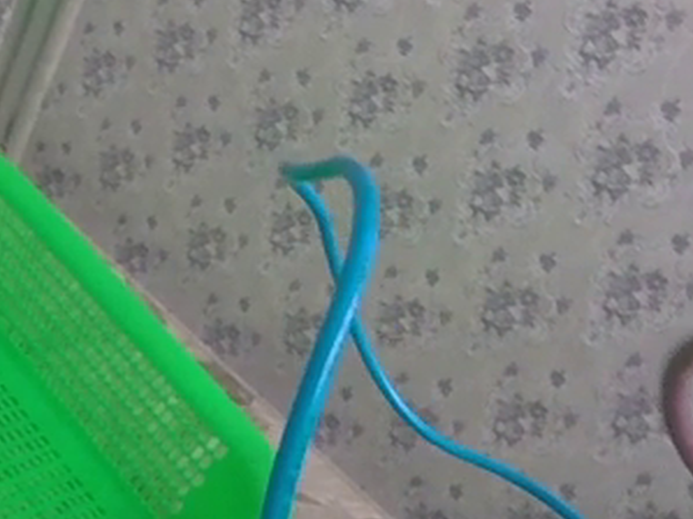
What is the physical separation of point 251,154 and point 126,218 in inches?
6.01

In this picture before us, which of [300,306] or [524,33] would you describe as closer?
[524,33]

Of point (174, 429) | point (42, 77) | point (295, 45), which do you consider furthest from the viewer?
point (42, 77)

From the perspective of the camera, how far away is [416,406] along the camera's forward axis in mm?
736

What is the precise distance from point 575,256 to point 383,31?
0.212 meters

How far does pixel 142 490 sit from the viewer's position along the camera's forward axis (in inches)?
21.66

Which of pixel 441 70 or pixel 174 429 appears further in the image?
pixel 441 70

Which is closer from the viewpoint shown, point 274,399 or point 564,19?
point 564,19

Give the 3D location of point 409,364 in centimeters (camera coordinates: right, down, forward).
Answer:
(4.7, 8.3, 73.1)

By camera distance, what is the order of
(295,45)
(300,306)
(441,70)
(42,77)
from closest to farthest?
(441,70)
(295,45)
(300,306)
(42,77)

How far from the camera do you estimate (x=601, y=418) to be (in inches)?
26.52

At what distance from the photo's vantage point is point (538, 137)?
65.0cm

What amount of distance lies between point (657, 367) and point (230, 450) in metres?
0.307

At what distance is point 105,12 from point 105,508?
44.5 cm

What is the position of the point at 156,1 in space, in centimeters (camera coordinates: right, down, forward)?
(-16.1, -21.9, 75.7)

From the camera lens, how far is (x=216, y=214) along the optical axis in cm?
77.9

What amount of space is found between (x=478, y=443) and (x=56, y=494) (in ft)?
1.093

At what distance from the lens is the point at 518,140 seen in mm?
656

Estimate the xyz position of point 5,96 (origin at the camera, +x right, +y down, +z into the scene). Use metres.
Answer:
(-0.320, -0.154, 0.823)

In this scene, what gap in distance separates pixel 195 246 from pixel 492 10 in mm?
321

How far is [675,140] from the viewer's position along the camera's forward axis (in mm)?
614

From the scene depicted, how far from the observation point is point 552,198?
25.79 inches

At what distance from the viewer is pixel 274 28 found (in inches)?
28.20
